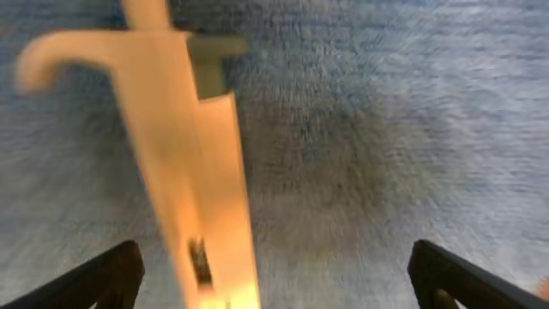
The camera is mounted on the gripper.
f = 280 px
What is the depth gap between the gripper fingertips and the orange toy sword at x=184, y=154, along the approach direction only, in millimetres?
Answer:
13 mm.
To get my fingers lined up with the blue cloth at x=386, y=129, which way and how far do I move sideways, in millimetres?
Answer:
Right 42 mm.
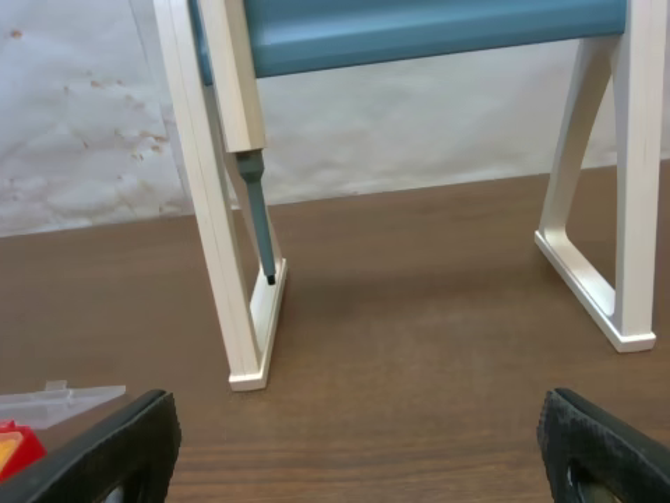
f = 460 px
What is the depth gap between the gripper fingertips and the stand at x=642, y=168, along the approach direction only, in millimetres?
Answer:
213 mm.
To get my fingers lined up with the stand at x=642, y=168, which way and how far do I move sideways, in millimetres?
Answer:
Right 178 mm.
